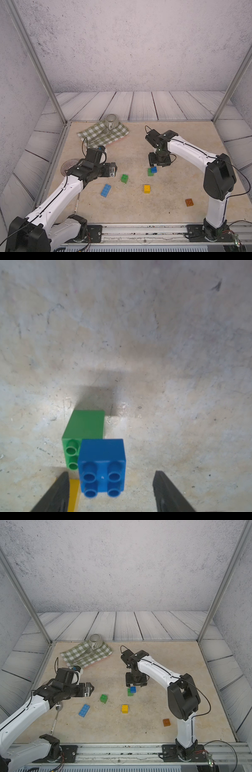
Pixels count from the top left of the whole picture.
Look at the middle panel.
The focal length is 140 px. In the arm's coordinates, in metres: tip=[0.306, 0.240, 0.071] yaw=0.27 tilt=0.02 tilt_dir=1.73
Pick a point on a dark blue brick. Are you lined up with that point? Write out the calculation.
Dark blue brick: pixel (102, 467)
Where the gripper would land: (114, 474)
Offset right in the picture ≈ -0.009 m
Offset up in the picture ≈ 0.004 m
Picture right, in the arm's axes = (cos(yaw), sin(yaw)) = (cos(0.27), sin(0.27)) = (0.964, 0.267)
Picture up, in the arm's axes = (-sin(yaw), cos(yaw)) = (-0.267, 0.964)
Move = offset right × picture right + offset up × picture up = -0.009 × (0.964, 0.267) + 0.004 × (-0.267, 0.964) = (-0.010, 0.001) m
New position = tip + move = (0.306, 0.240) + (-0.010, 0.001) = (0.296, 0.241) m
Distance to move = √((-0.010)² + 0.001²) = 0.010 m
Lined up (within 0.02 m)? 0.010 < 0.02, so yes
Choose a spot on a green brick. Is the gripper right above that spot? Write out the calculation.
Green brick: pixel (84, 428)
Where the gripper would land: (114, 474)
Offset right in the picture ≈ -0.026 m
Offset up in the picture ≈ 0.010 m
Picture right, in the arm's axes = (cos(yaw), sin(yaw)) = (cos(0.27), sin(0.27)) = (0.964, 0.267)
Picture up, in the arm's axes = (-sin(yaw), cos(yaw)) = (-0.267, 0.964)
Move = offset right × picture right + offset up × picture up = -0.026 × (0.964, 0.267) + 0.010 × (-0.267, 0.964) = (-0.028, 0.003) m
New position = tip + move = (0.306, 0.240) + (-0.028, 0.003) = (0.278, 0.243) m
Distance to move = √((-0.028)² + 0.003²) = 0.028 m
Lined up (within 0.02 m)? 0.028 ≥ 0.02, so no
